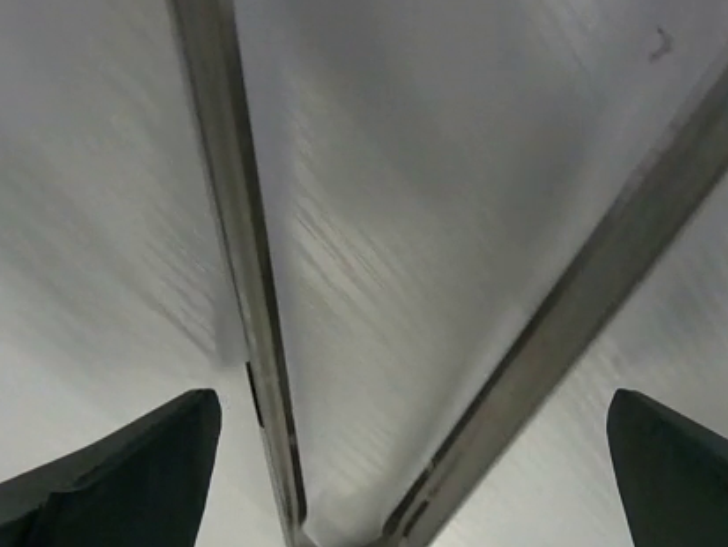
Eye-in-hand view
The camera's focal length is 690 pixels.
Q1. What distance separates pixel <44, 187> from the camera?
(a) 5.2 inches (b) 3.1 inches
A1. a

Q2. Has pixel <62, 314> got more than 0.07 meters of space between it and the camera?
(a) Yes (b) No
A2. a

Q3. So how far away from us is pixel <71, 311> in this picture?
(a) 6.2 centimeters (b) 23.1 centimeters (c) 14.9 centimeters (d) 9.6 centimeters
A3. c

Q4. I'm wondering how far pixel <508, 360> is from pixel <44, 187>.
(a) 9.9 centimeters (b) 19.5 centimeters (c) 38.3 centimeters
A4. a

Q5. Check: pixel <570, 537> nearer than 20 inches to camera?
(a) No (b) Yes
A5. b

